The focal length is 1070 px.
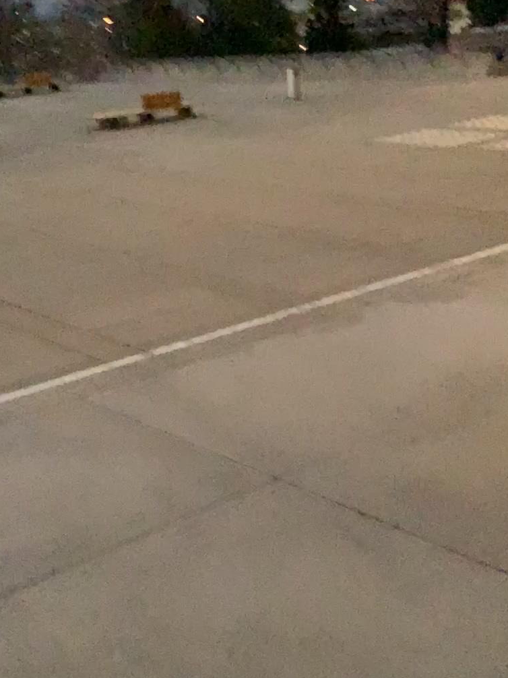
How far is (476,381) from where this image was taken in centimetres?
468

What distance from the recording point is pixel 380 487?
3.74 m

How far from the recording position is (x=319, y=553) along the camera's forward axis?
3.30m

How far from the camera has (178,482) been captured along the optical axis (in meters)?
3.89

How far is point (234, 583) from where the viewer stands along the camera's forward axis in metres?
3.15

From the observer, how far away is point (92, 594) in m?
3.16

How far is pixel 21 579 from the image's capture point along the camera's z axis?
3277 millimetres

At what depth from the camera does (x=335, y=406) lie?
4.54 m
